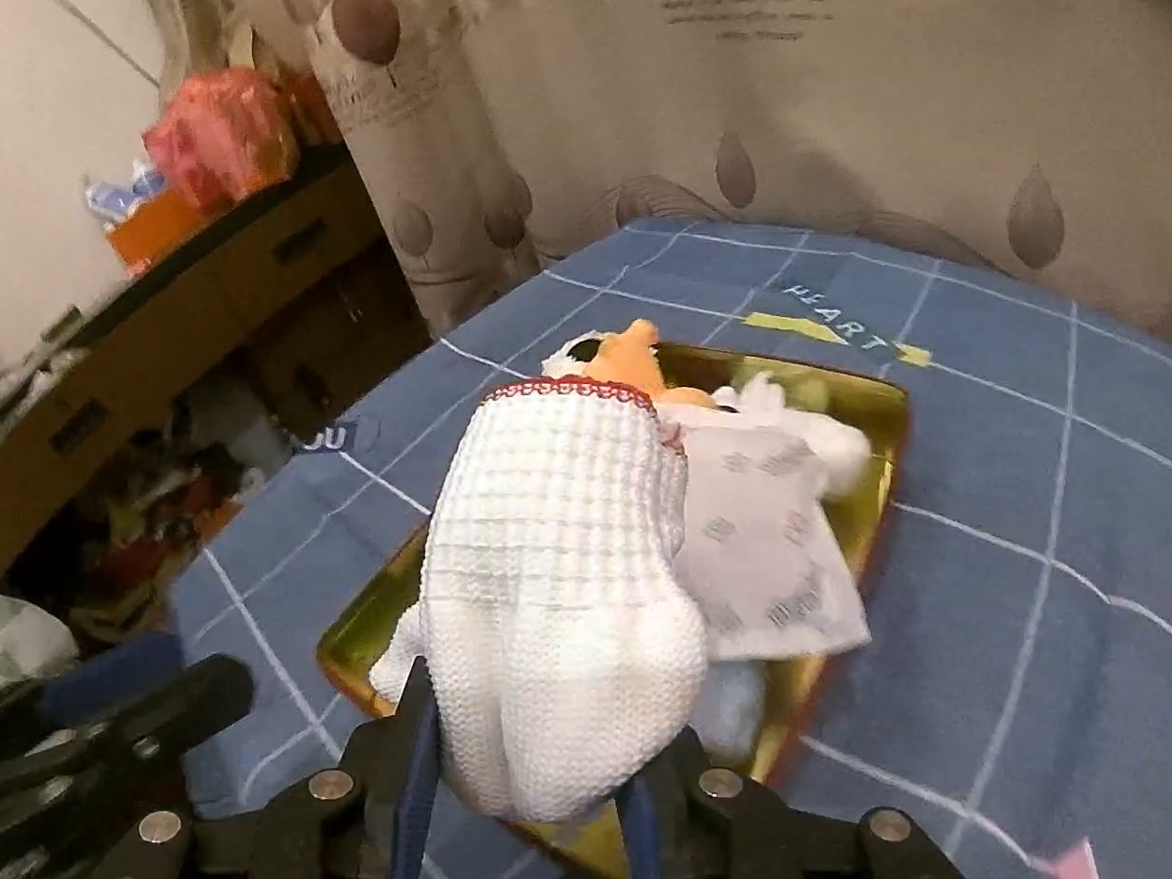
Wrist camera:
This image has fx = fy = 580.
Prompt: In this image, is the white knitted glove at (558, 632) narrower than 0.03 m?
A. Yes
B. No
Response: B

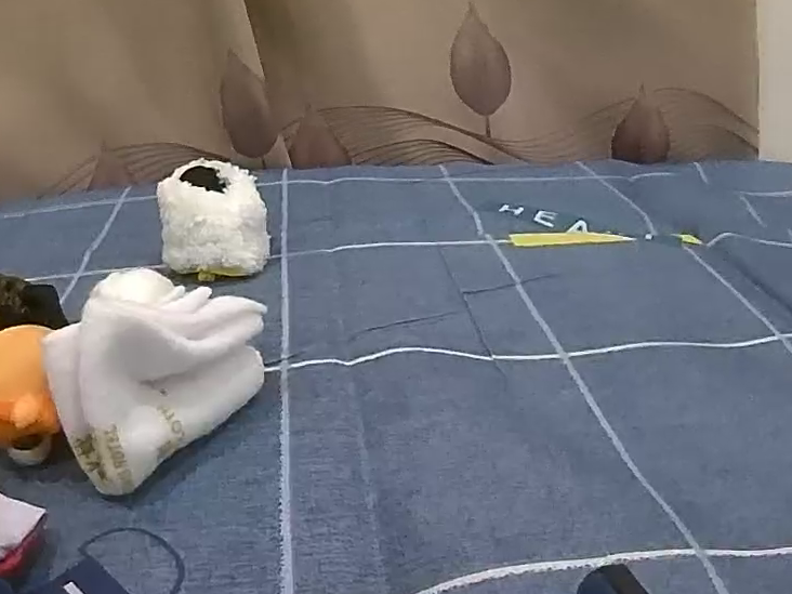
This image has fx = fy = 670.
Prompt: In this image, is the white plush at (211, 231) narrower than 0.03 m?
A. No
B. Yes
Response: A

